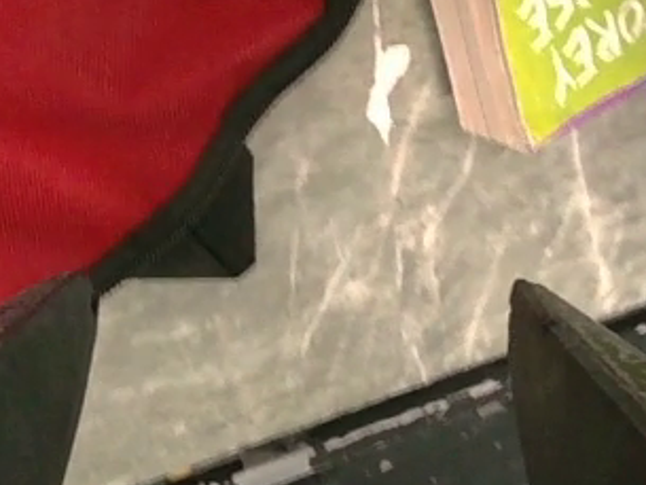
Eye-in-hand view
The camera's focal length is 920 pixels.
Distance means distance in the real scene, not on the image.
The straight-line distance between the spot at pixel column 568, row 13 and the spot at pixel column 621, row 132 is 0.098 metres.
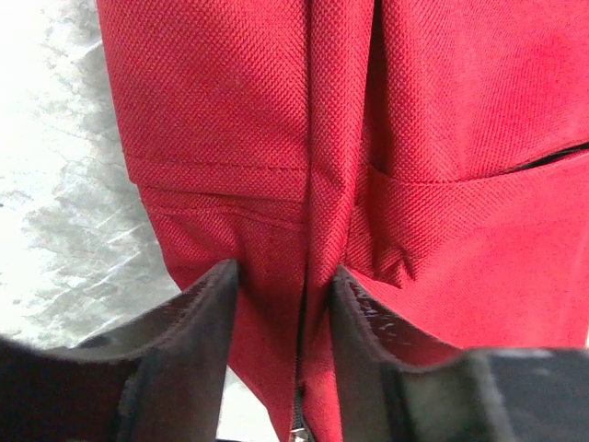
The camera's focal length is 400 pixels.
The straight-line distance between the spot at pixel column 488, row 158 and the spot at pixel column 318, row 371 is 0.115 metres.
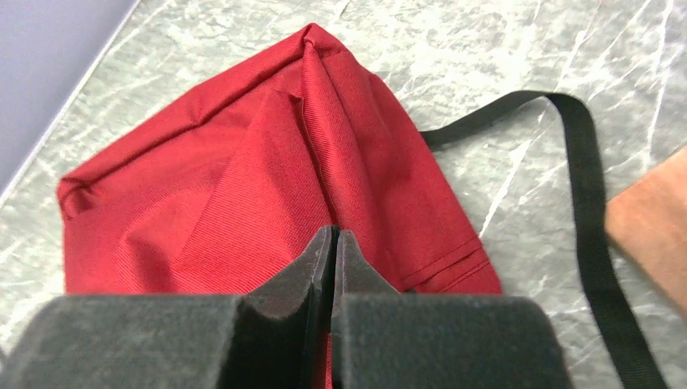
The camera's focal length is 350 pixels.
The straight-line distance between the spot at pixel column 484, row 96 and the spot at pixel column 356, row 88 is 0.140 metres.
